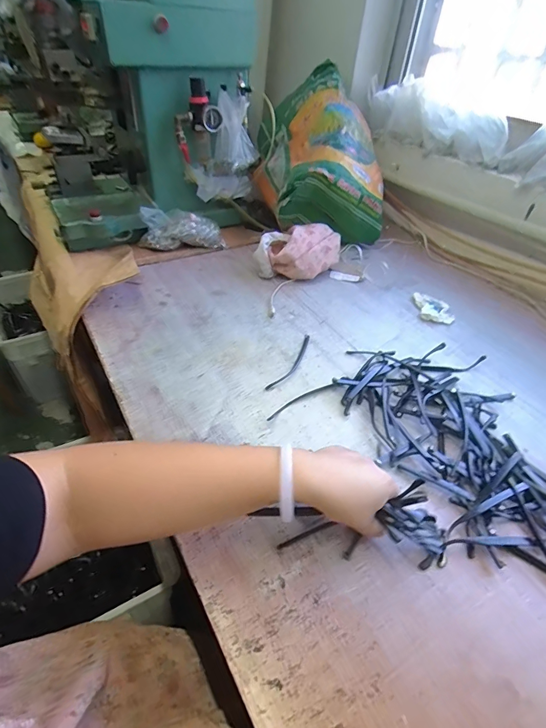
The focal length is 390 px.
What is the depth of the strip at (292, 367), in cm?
59.1
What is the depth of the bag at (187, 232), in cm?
84.0
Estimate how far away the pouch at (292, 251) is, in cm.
78.2
